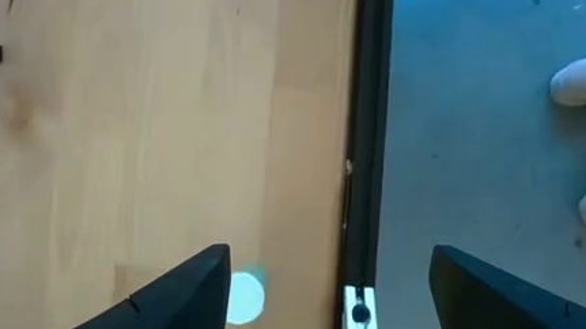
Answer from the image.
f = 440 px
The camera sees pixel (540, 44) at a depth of 44.7 in.
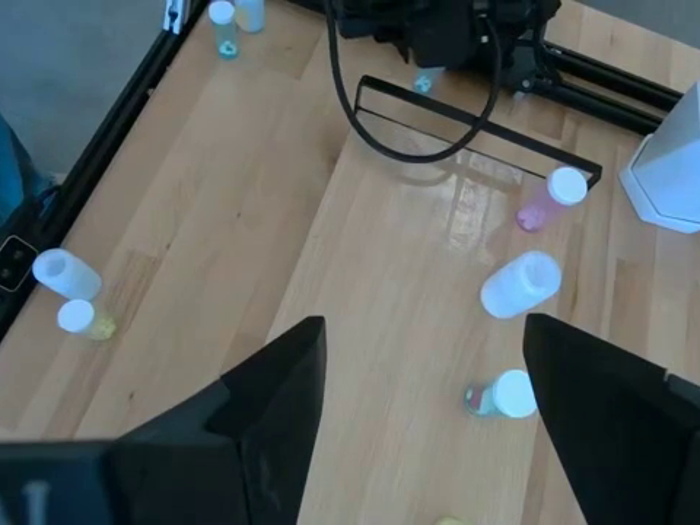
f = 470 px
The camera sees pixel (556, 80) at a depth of 23.2 in.
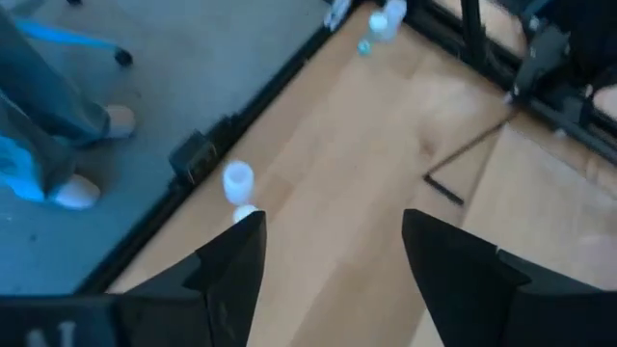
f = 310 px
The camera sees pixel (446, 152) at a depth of 18.7 in.
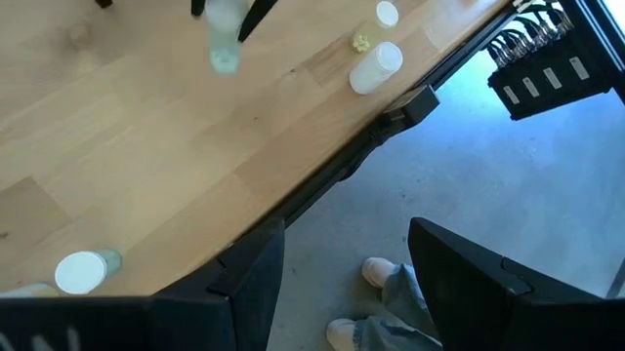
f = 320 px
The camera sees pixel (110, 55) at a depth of 11.0 in.
